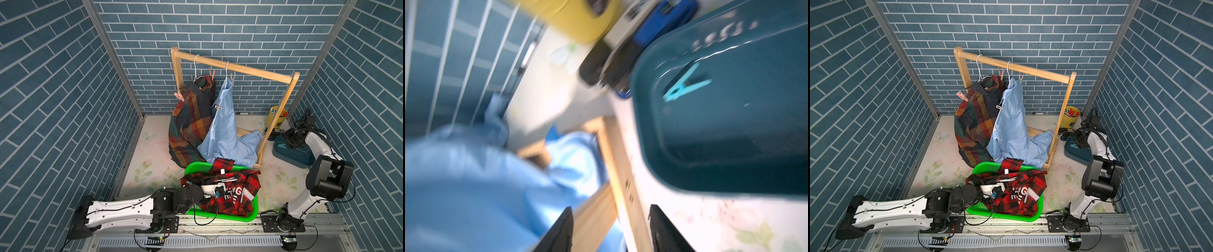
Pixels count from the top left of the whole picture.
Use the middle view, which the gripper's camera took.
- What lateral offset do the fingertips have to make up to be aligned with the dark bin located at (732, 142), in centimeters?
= right by 15.8
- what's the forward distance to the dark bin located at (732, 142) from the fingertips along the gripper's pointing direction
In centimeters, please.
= 9.4
